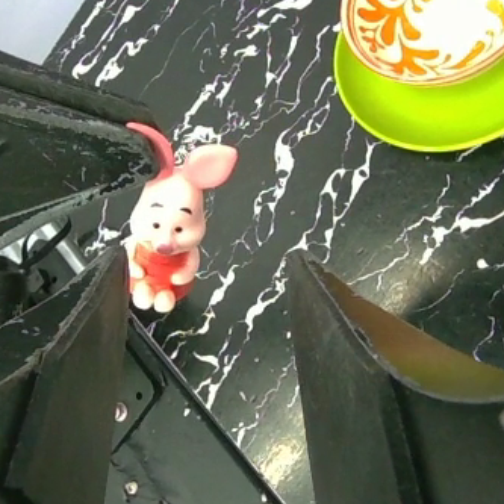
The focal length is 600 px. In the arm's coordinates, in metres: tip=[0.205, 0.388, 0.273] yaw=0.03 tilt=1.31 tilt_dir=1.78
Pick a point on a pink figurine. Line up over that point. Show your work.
Pink figurine: pixel (171, 217)
Where the gripper would land: (453, 353)
Gap right in the picture: about -0.006 m
Gap up in the picture: about 0.011 m
Picture right, in the arm's axes = (cos(yaw), sin(yaw)) = (cos(0.03), sin(0.03)) = (1.000, 0.030)
Picture up, in the arm's axes = (-sin(yaw), cos(yaw)) = (-0.030, 1.000)
Move = gap right * picture right + gap up * picture up = -0.006 * (1.000, 0.030) + 0.011 * (-0.030, 1.000) = (-0.006, 0.011) m
Goal = tip + move = (0.205, 0.388) + (-0.006, 0.011) = (0.199, 0.399) m
Length of the move = sqrt((-0.006)^2 + 0.011^2) = 0.013 m
Lined up to begin with (within 0.02 m)? 0.013 < 0.02, so yes
